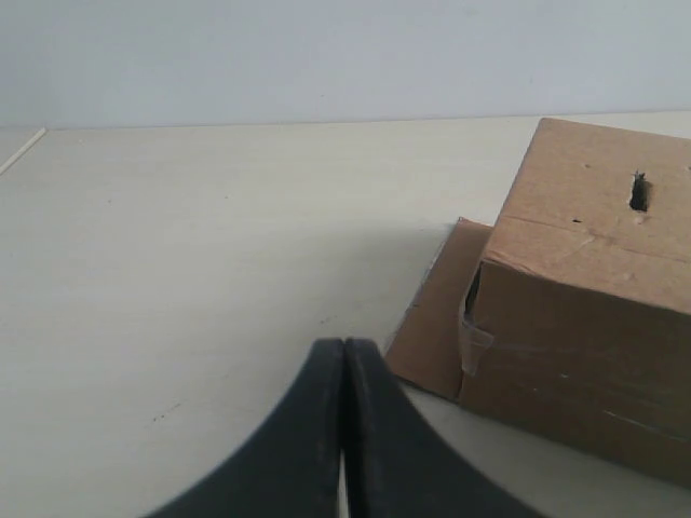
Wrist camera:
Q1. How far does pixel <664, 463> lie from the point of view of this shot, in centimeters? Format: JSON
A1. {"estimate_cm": 28.2}

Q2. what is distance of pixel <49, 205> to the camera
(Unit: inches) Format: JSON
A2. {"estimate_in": 20.7}

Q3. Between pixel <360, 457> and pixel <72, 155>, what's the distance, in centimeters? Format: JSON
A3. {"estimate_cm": 63.3}

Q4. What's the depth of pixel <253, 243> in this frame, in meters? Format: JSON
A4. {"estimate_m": 0.464}

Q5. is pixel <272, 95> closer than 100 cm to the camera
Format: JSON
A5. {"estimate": true}

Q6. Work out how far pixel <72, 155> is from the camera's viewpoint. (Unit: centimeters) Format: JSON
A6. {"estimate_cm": 61.5}

